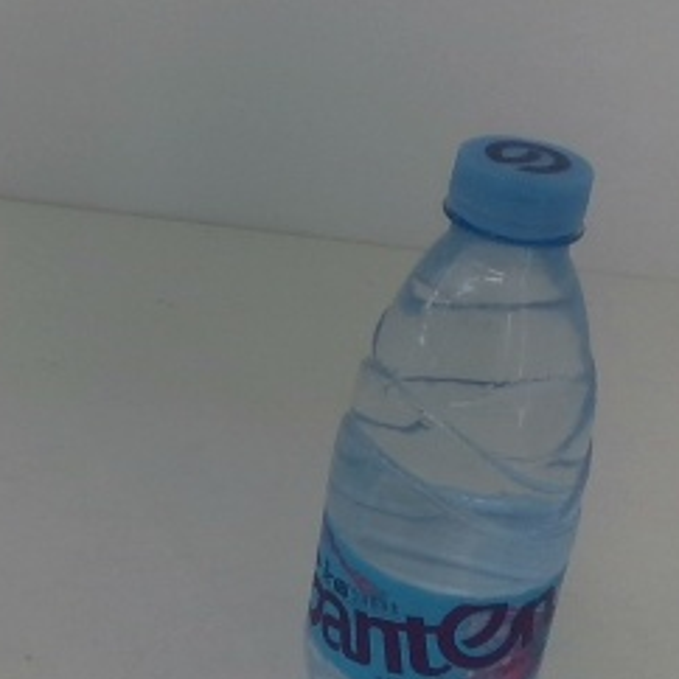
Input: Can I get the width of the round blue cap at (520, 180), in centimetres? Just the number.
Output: 3.1
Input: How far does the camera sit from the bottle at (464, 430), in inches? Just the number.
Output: 11.9
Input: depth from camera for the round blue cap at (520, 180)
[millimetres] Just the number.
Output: 278
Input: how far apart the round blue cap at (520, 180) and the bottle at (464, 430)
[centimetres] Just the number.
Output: 6.2
